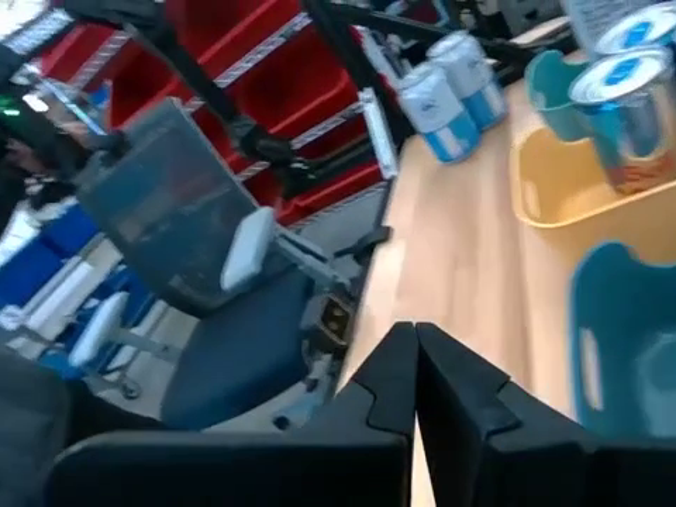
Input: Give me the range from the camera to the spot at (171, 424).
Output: approx. 124 centimeters
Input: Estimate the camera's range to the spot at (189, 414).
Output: approx. 122 centimeters
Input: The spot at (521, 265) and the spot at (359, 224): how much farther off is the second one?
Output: approx. 208 centimeters
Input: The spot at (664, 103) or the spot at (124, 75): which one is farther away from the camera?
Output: the spot at (124, 75)
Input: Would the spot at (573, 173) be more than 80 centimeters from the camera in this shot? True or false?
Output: false
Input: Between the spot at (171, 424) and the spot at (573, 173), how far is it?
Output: approx. 119 centimeters
